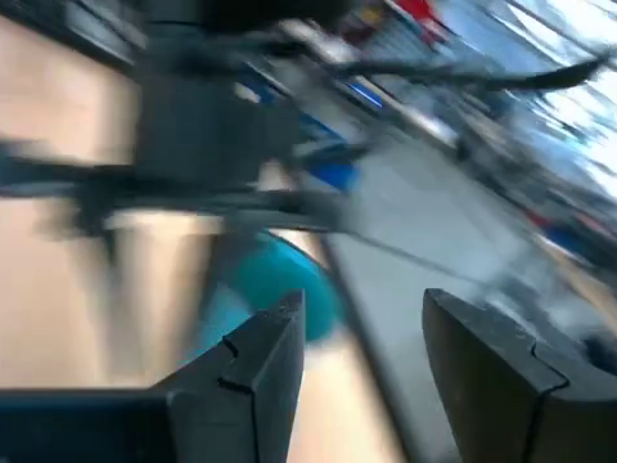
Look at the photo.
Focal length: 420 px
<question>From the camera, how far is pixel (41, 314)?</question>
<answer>About 11.6 in</answer>
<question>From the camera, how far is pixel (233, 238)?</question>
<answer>About 7.8 in</answer>
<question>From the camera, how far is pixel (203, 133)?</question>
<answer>About 6.5 in</answer>
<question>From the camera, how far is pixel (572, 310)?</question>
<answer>About 98.6 in</answer>
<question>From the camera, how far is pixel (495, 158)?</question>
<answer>About 187.3 in</answer>
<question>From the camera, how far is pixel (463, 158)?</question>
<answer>About 198.0 in</answer>
